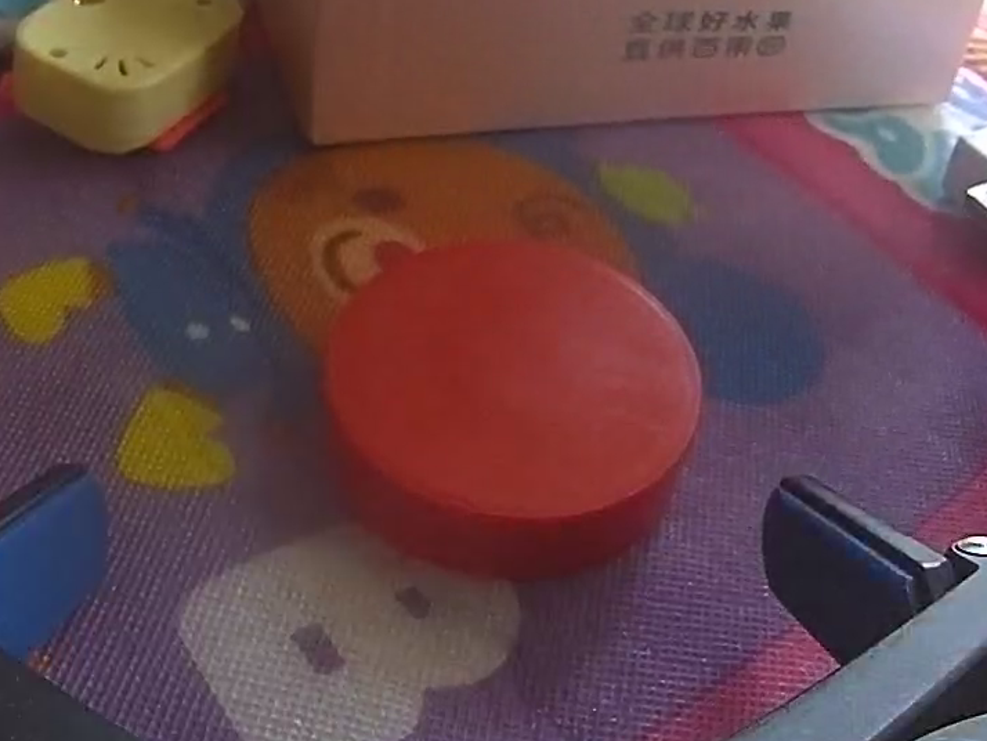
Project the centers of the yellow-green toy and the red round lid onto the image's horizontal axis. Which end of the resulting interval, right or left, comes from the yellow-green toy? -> left
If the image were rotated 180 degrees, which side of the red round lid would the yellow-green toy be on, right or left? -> right
